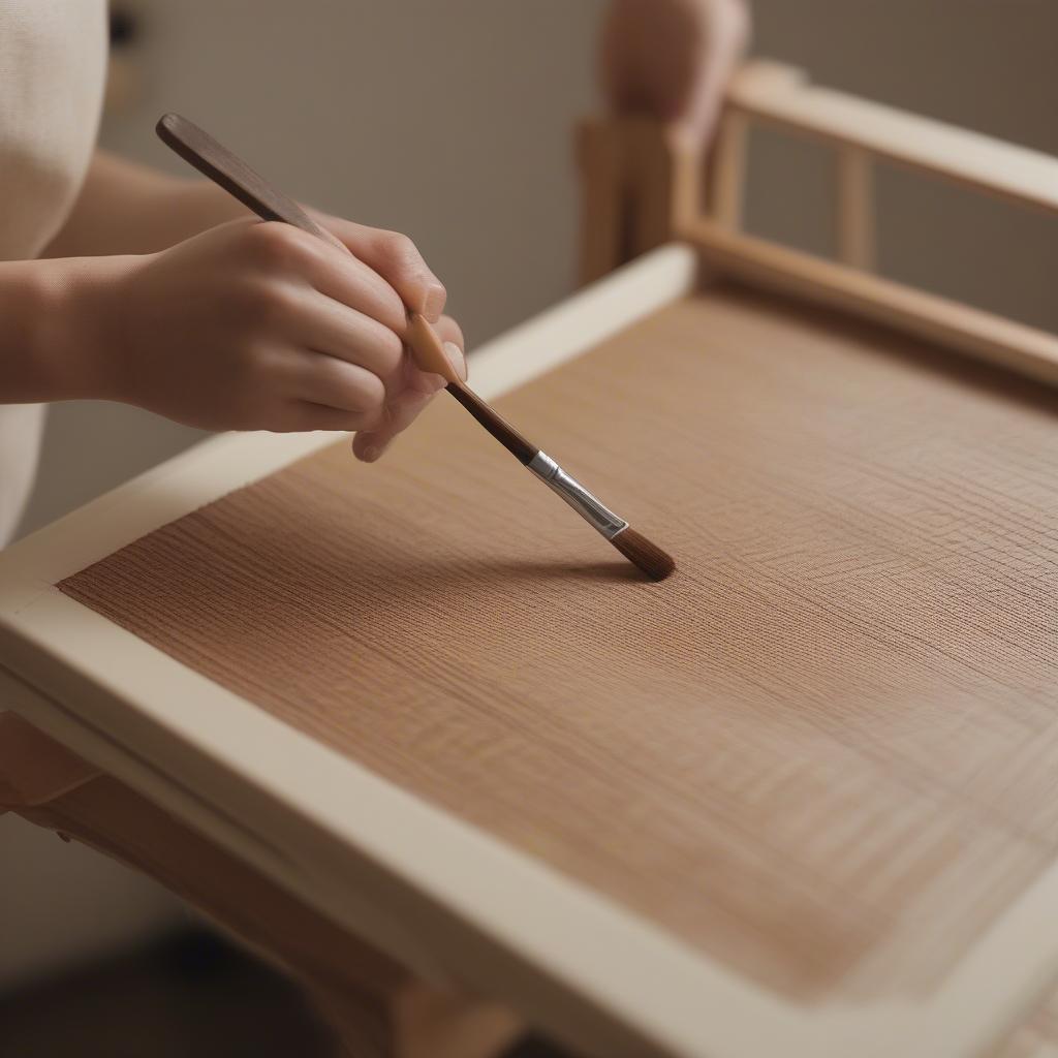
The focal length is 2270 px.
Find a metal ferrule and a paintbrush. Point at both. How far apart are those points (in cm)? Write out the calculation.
Metal ferrule: at (577, 495), depth ~ 76.0 cm
Paintbrush: at (419, 343), depth ~ 72.0 cm
Gap across the image ~ 7.0 cm
Depth gap = 76.0 - 72.0 = 4.0 cm
Total distance = sqrt(gap across the image**2 + depth gap**2) = sqrt(7.0**2 + 4.0**2) = 8.1 cm
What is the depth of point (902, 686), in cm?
71.5
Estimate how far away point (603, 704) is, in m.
0.704
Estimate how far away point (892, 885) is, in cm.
64.4
